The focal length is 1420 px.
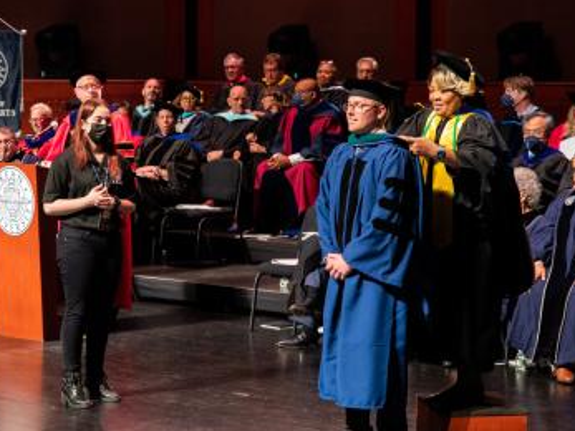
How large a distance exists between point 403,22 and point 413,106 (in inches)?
98.8

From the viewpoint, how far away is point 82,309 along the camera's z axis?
6.58m

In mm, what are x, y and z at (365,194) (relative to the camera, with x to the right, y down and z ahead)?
(307, -82, 5591)

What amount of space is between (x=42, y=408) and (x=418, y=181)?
2.23 meters

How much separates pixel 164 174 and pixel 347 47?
4.84 m

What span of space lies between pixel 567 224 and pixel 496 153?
2.30 metres

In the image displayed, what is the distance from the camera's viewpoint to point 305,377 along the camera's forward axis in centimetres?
746

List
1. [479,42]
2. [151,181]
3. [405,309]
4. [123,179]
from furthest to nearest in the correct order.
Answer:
1. [479,42]
2. [151,181]
3. [123,179]
4. [405,309]

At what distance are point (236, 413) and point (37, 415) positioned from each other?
91 cm

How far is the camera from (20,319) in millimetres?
8544

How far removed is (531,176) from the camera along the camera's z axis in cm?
880

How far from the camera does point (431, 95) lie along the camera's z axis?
608 cm

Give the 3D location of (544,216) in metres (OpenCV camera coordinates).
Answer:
(1.48, 0.00, 8.18)

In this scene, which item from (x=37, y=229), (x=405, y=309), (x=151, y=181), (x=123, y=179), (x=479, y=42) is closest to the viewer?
(x=405, y=309)

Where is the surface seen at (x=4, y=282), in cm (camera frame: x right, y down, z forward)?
(-171, 41, 864)

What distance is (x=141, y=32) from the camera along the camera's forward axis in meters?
16.0

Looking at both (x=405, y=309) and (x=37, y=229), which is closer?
(x=405, y=309)

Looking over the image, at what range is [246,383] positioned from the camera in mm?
7303

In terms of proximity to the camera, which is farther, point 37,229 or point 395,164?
point 37,229

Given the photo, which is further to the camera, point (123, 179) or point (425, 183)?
point (123, 179)

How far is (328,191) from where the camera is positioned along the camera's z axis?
18.9ft

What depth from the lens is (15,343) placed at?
27.4 ft

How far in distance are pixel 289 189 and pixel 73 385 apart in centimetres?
469
